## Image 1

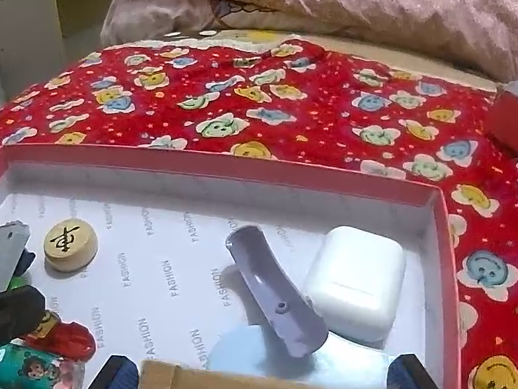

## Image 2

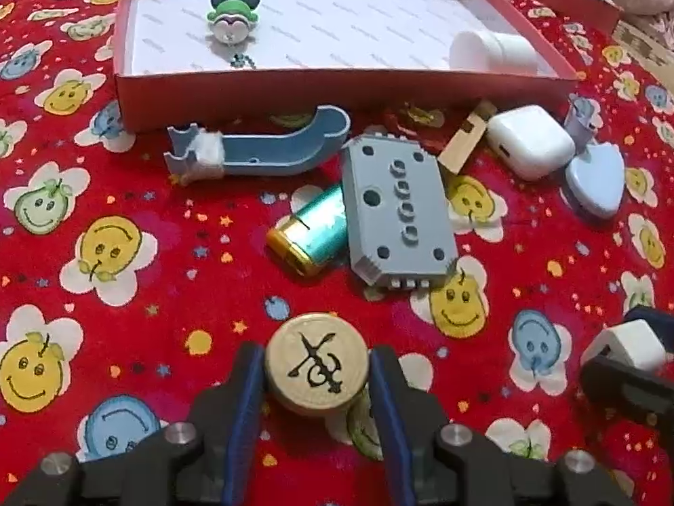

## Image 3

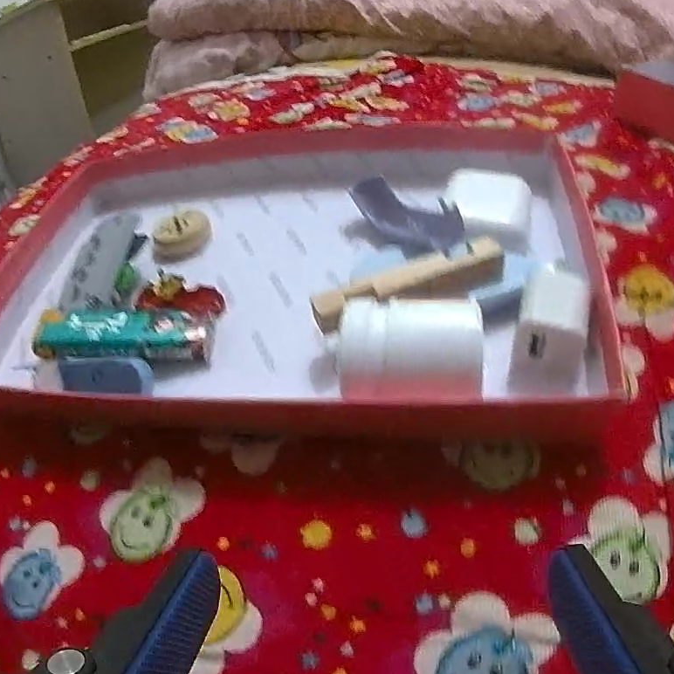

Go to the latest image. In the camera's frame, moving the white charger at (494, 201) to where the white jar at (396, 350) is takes 4.5cm left, 7.6cm down and 6.7cm back.
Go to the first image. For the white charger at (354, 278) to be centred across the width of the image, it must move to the left.
